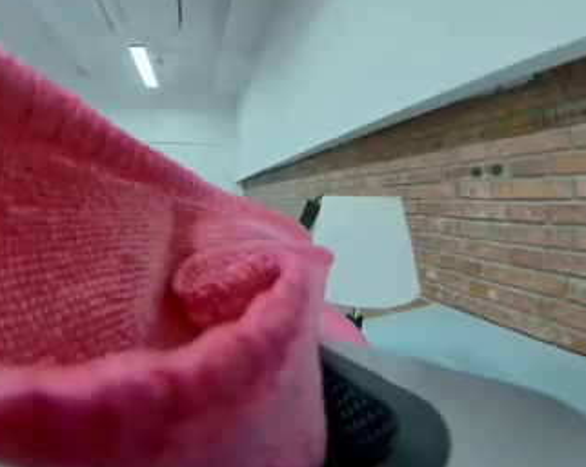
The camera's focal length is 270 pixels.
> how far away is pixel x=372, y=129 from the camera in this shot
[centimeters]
114.7
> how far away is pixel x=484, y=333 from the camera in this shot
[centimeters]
67.8
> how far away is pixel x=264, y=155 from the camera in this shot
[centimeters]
256.5
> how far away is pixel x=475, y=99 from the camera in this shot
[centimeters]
72.7
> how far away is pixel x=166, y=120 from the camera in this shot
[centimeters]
392.8
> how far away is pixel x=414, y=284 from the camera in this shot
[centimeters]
45.3
